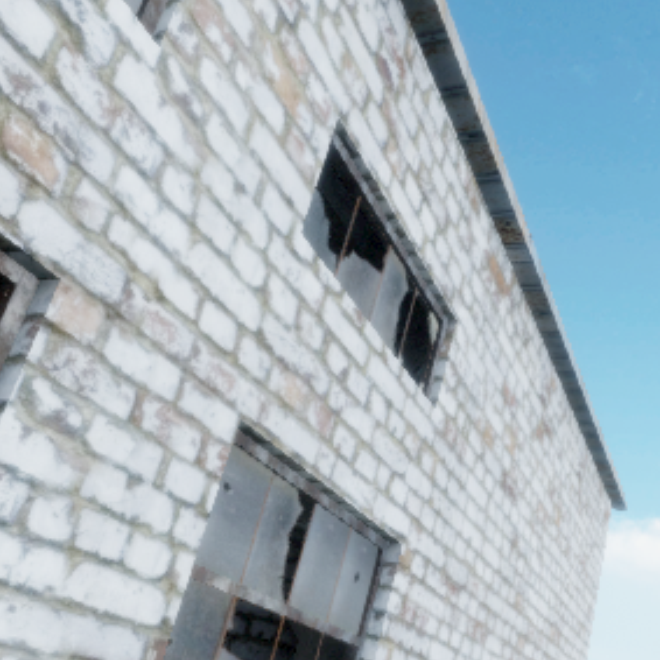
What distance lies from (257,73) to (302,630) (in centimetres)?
529

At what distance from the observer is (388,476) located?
22.3 feet

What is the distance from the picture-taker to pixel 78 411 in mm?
3827

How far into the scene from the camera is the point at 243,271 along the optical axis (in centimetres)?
503

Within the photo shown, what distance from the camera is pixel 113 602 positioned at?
3.94 m

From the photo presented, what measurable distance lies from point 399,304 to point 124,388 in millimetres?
6018

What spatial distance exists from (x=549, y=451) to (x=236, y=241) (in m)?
8.19

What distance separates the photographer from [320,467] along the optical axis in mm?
5793

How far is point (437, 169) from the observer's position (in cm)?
771

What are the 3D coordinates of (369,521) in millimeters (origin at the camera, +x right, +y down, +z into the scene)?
(363, 1757, 6543)

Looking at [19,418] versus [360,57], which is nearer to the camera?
[19,418]

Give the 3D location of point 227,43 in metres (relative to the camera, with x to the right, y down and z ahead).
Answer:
(-0.61, -1.67, 4.97)

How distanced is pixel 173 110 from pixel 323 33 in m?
1.84

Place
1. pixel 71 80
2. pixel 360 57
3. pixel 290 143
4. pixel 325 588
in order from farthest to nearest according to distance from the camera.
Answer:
pixel 325 588 → pixel 360 57 → pixel 290 143 → pixel 71 80

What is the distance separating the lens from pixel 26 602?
3486 millimetres

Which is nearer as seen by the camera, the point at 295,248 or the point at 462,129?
the point at 295,248

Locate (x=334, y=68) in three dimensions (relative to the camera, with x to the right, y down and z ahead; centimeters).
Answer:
(5, -187, 605)

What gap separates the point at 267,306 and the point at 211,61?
58.8 inches

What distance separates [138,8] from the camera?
456cm

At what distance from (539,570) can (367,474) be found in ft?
20.8

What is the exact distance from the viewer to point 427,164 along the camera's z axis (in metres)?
7.52

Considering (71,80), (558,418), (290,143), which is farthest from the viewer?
(558,418)

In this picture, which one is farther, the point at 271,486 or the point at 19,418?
the point at 271,486
